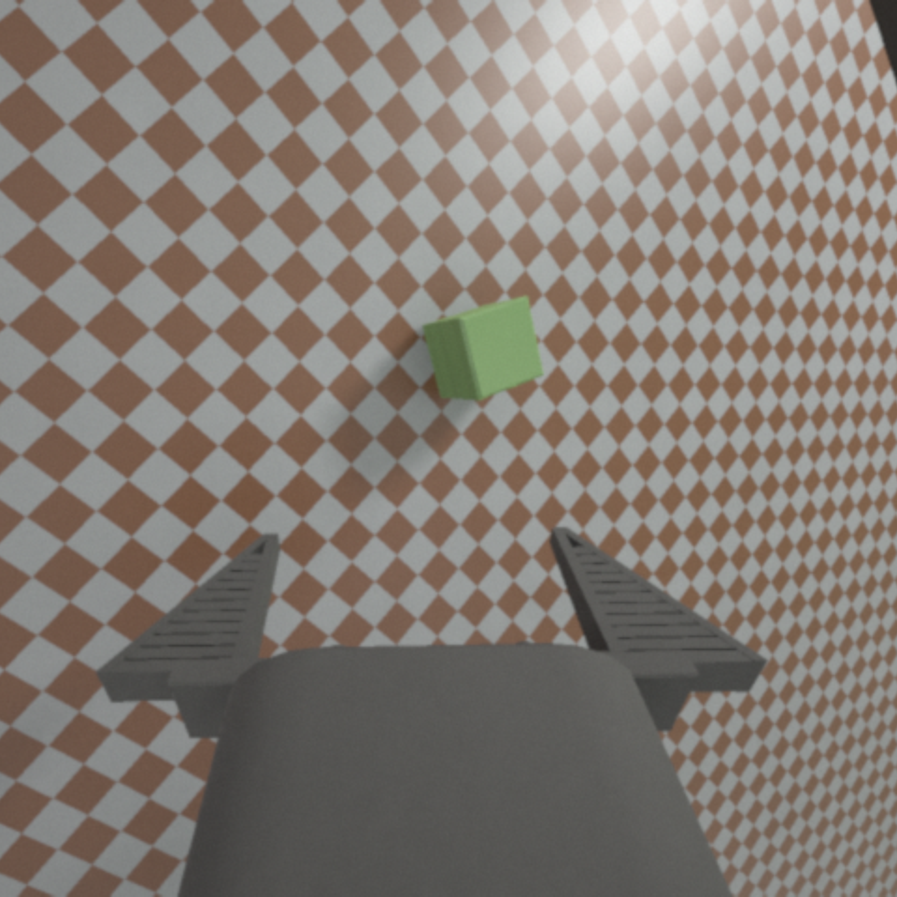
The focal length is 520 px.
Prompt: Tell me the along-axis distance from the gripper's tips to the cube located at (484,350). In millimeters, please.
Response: 54 mm

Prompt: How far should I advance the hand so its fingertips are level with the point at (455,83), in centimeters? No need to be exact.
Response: 12 cm

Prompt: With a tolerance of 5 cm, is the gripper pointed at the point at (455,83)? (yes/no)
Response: No

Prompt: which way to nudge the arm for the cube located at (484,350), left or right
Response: Right

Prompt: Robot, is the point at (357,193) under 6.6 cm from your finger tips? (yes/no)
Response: No

